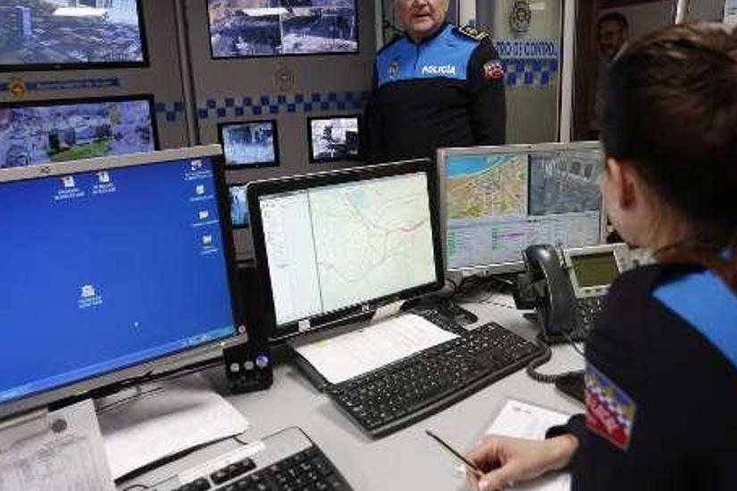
Longest side of the paper document on desk at pixel 372,347 — how long?
=> Approximately 0.28 m
Need to know the nearer one: the large computer monitor at pixel 28,283 or the second flat monitor at pixel 519,201.
=> The large computer monitor
